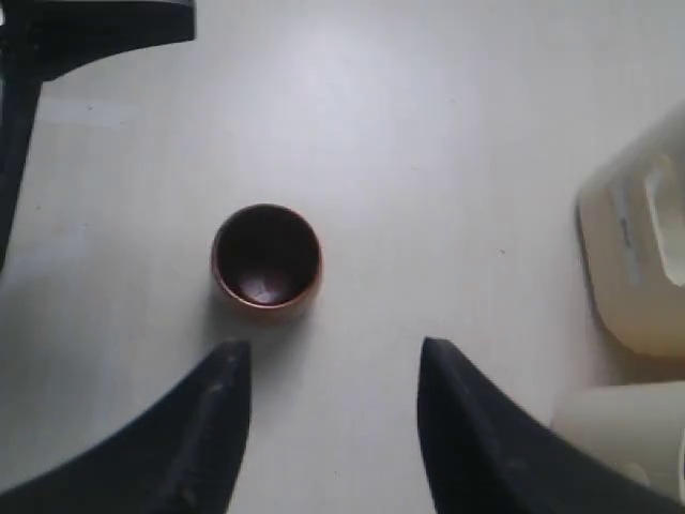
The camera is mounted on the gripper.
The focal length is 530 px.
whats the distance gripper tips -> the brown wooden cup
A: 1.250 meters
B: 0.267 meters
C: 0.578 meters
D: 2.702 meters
B
